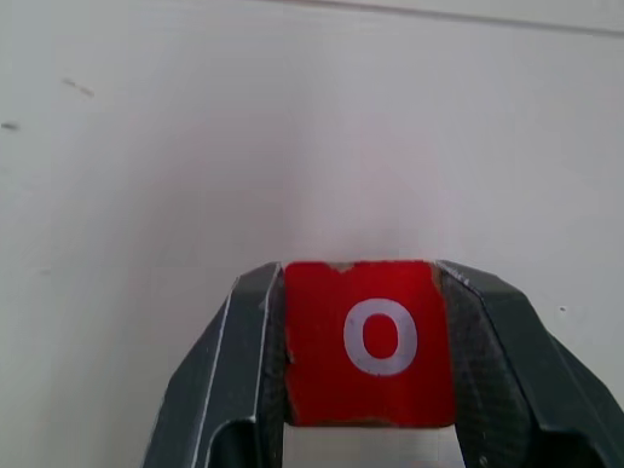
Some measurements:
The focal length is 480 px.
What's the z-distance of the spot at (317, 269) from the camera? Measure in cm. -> 9.6 centimeters.
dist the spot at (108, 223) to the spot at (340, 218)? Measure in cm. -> 6.0 centimeters.
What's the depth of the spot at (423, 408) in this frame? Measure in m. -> 0.087 meters.
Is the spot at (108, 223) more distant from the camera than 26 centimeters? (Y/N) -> N.
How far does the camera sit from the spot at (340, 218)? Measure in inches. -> 4.9 inches.
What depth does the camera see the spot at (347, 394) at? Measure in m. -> 0.089 meters.
